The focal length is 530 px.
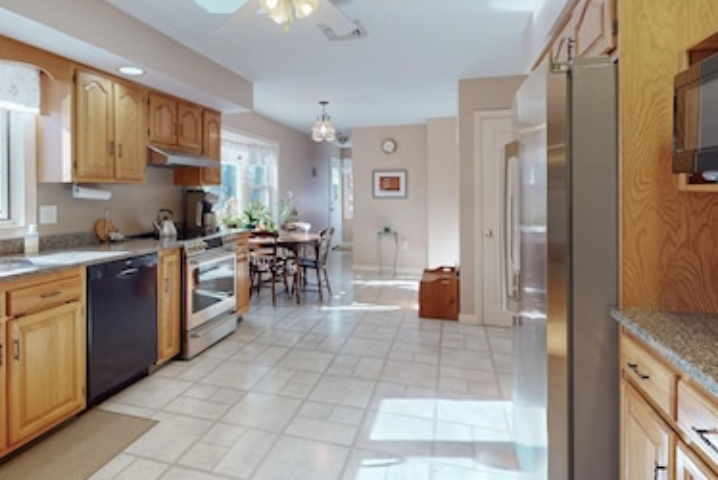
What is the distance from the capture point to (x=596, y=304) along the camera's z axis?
6.16 ft

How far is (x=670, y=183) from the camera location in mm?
1857

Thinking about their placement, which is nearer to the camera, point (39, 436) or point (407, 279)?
point (39, 436)

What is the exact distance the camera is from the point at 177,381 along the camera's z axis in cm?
337

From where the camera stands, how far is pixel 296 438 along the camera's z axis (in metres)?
2.69

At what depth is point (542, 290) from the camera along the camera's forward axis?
2.00m

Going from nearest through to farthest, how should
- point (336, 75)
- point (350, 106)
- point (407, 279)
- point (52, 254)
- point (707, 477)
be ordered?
point (707, 477) → point (52, 254) → point (336, 75) → point (350, 106) → point (407, 279)

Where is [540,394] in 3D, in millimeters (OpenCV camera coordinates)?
(622, 551, 2042)

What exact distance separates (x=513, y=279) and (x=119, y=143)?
266 centimetres

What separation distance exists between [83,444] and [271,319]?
9.20ft

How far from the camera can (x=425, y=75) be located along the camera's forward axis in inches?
203

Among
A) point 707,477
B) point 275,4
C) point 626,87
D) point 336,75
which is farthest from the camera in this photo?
point 336,75

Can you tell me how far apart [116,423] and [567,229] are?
2383mm

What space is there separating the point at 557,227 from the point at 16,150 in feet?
9.74

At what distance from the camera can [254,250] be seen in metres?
6.05

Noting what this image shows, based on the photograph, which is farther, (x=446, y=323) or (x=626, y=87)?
(x=446, y=323)

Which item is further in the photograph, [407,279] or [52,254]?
[407,279]

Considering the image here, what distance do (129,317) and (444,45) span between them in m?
3.03

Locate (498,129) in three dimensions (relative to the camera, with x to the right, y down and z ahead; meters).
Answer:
(1.24, -1.04, 5.22)

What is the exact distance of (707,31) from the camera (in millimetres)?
1845

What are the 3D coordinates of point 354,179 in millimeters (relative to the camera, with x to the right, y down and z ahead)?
(-149, -976, 8586)

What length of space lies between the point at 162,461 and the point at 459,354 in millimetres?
2557

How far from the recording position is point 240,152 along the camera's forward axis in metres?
7.15
